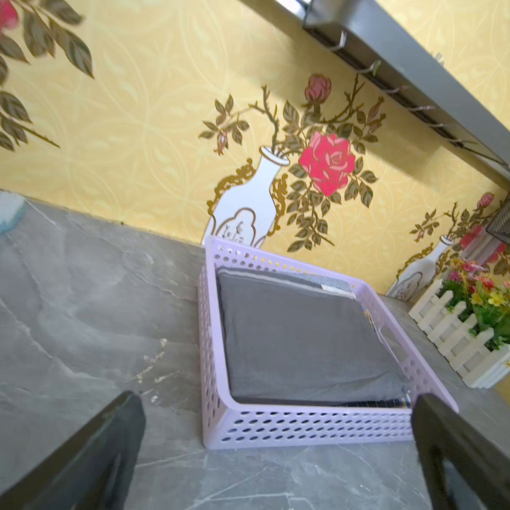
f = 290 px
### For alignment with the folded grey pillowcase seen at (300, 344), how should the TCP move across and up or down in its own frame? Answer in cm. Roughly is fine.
4 right; 19 down

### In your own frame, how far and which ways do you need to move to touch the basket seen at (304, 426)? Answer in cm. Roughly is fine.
3 right; 20 down; 12 forward

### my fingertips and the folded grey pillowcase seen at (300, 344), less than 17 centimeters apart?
no

